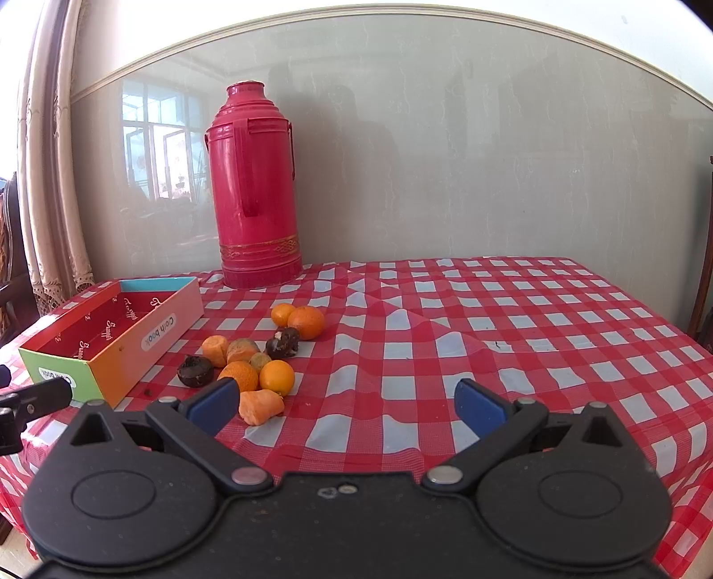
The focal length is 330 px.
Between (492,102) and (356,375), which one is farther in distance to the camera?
(492,102)

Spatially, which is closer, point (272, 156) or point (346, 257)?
point (272, 156)

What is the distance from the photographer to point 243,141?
1.416ft

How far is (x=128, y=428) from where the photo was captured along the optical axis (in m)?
0.073

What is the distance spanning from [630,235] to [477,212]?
451 mm

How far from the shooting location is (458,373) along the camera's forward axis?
0.299 meters

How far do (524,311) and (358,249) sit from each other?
0.370 meters

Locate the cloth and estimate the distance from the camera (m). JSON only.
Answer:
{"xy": [512, 329], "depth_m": 0.366}

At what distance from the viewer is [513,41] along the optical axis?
0.477 m

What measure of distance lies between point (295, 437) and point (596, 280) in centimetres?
57.7

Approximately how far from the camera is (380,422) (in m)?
0.244

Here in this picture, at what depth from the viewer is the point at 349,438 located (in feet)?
0.765

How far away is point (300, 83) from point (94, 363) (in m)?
0.606

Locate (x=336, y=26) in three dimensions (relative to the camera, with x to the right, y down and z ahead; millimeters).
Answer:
(-25, -563, 502)

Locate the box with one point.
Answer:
(111, 338)

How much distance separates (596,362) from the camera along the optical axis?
0.276m

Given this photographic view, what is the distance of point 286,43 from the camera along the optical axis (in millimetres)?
523

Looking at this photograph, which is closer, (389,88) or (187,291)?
(187,291)

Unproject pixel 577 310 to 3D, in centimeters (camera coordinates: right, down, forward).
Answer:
(32.6, 1.1, 39.3)
